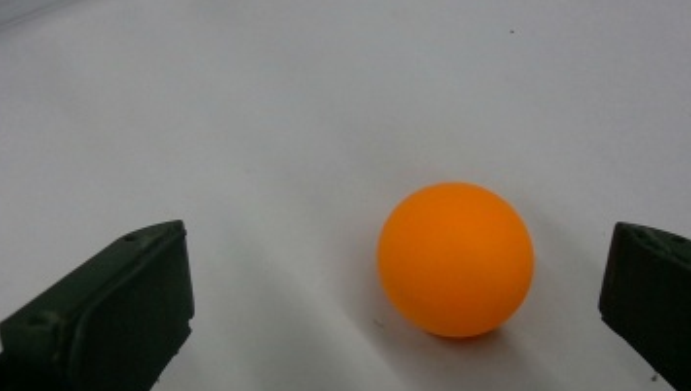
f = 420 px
Can you tell how far the spot at (146, 300) is from the camera (inches)?

2.7 inches.

In terms of depth, which comes first from the camera: the spot at (563, 16) or the spot at (405, 238)?

The spot at (405, 238).

does the spot at (651, 189) sit further than 3 inches away from the lens
Write 1 for yes and 0 for no.

1

Measure how far the spot at (405, 238) and the orange ball at pixel (454, 259) are from each other. In inches, please.

0.5 inches.

What's the depth to the spot at (639, 319) (inches)?

3.1 inches.

